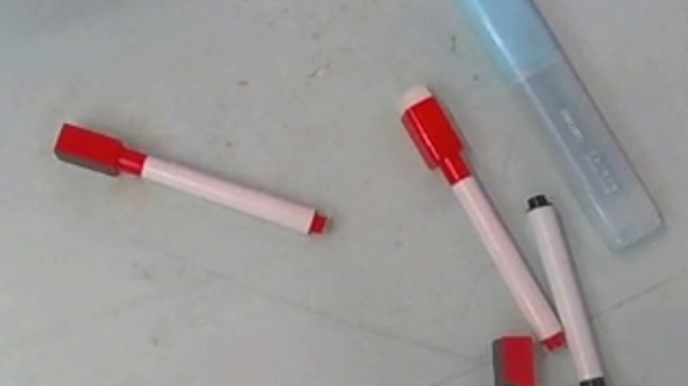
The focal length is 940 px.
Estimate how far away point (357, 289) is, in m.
0.354
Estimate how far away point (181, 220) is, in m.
0.359
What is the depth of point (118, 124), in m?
0.365
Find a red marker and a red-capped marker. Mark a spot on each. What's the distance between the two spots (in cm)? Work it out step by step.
Red marker: at (430, 129), depth ≈ 35.3 cm
Red-capped marker: at (92, 150), depth ≈ 35.1 cm
Offset in the image plane ≈ 12.7 cm
Depth offset = 35.3 - 35.1 = 0.2 cm
Distance = sqrt(offset in the image plane^2 + depth offset^2) = sqrt(12.7^2 + 0.2^2) = 12.7 cm
